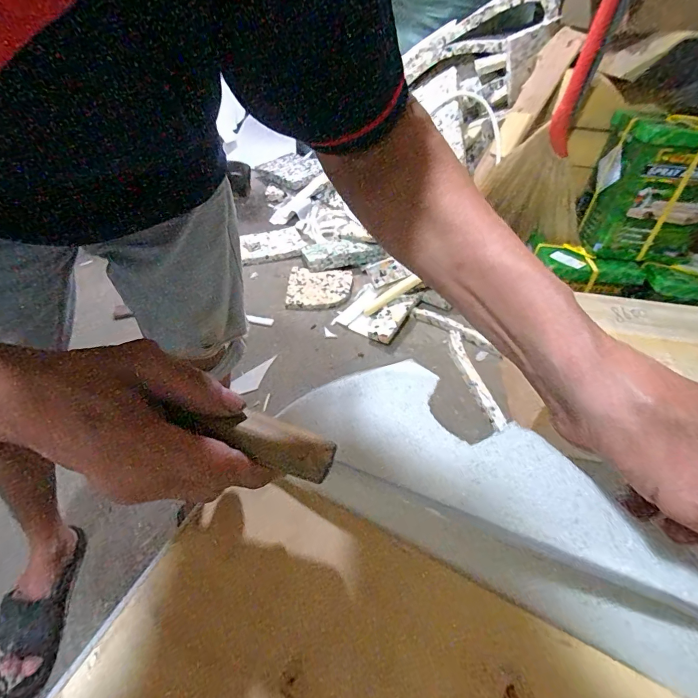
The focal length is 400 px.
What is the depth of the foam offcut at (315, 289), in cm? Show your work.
Edge pixels: (286, 287), (351, 292)
Physical size ≈ 25.7 cm
Apparent size = √((351 − 286)² + (292 − 287)²) = 65 px
Depth = focal length × physical size ÷ apparent size = 400 × 25.7 ÷ 65 = 158.2 cm
